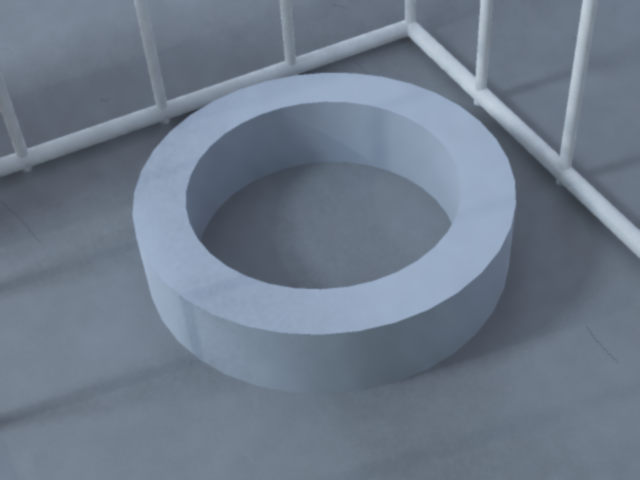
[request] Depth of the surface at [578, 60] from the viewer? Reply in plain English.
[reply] From the viewpoint of this photo, the surface at [578, 60] is 27.9 centimeters away.
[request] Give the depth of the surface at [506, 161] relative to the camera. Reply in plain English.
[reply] The distance between the camera and the surface at [506, 161] comes out to 28.5 centimeters.
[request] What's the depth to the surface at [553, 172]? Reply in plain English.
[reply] Along the camera's viewing axis, the surface at [553, 172] is 31.0 centimeters out.
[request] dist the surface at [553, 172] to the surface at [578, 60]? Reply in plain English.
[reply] The segment joining the surface at [553, 172] and the surface at [578, 60] has a length of 4.2 centimeters.
